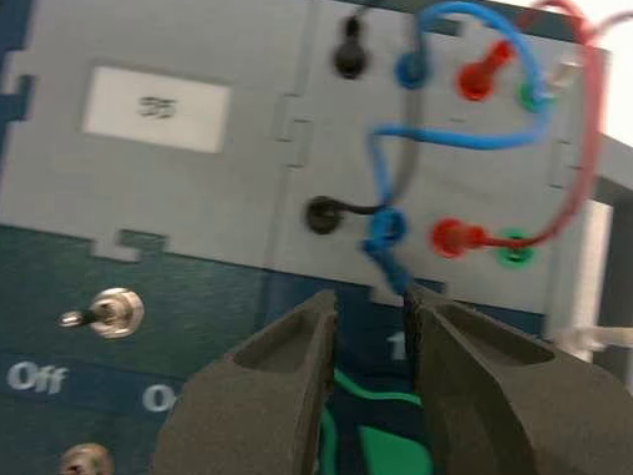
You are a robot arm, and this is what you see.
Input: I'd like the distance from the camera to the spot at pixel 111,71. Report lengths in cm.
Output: 19.1cm.
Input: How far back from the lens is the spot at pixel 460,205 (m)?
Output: 0.187m.
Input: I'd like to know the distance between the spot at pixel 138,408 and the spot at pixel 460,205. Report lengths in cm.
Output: 13.3cm.
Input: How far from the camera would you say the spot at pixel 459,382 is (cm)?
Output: 9.9cm.
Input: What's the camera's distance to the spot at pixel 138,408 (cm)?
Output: 18.9cm.
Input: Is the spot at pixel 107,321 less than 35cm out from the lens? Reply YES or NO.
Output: YES.
